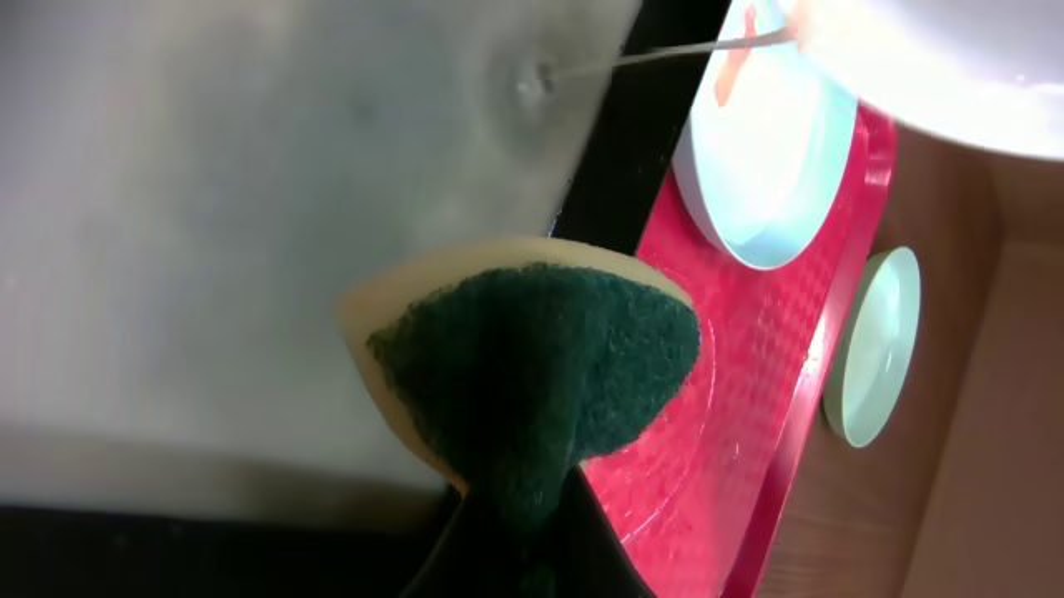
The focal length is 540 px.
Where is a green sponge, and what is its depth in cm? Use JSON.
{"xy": [537, 357], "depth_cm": 7.6}
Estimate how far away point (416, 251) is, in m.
0.180
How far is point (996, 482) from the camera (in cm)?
75.0
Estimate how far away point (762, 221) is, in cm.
32.3
